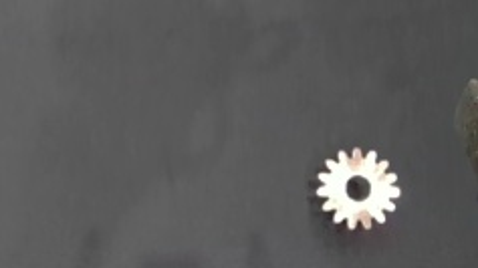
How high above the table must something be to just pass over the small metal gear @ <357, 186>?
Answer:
0.015 m.
